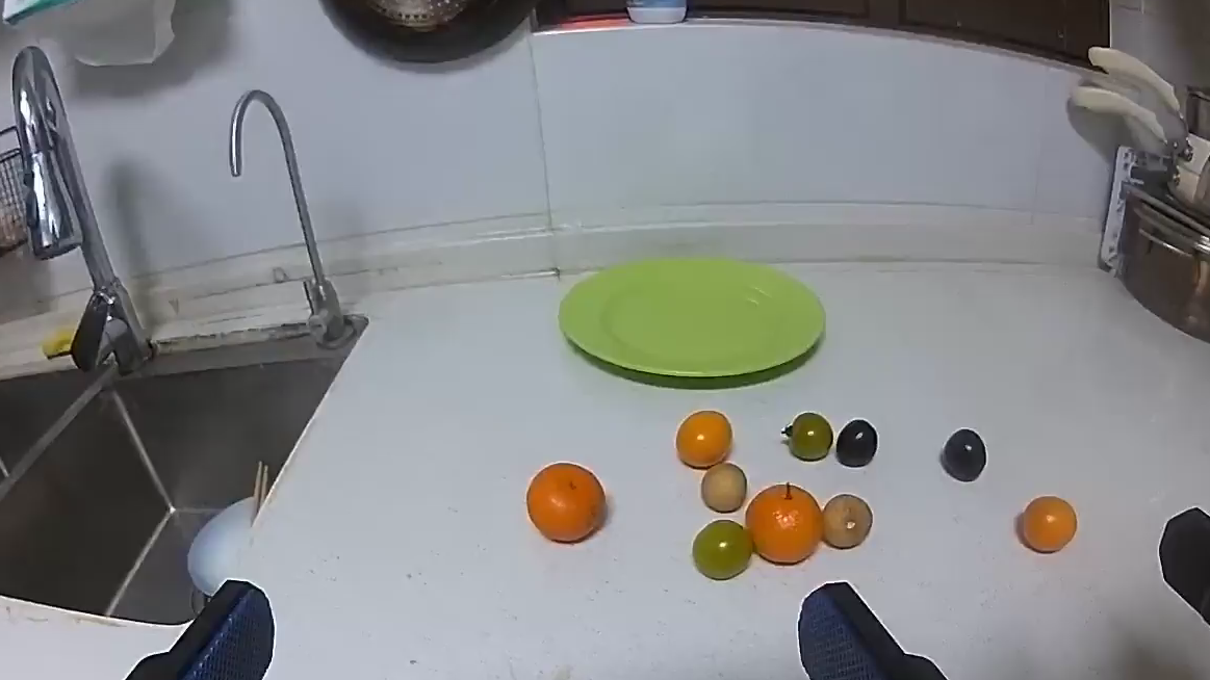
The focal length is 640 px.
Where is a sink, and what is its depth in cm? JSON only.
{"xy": [55, 489], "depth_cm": 52.7}
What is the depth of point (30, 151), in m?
0.362
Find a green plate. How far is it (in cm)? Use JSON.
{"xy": [693, 323], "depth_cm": 51.4}
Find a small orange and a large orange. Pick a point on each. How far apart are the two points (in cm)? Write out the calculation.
Small orange: pixel (1046, 525), depth ~ 25.9 cm
Large orange: pixel (568, 499), depth ~ 31.8 cm
Offset across the image ~ 25.8 cm
Depth offset = 31.8 - 25.9 = 5.9 cm
Distance = sqrt(offset across the image**2 + depth offset**2) = sqrt(25.8**2 + 5.9**2) = 26.5 cm
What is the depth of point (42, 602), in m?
0.478
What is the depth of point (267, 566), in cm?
33.7
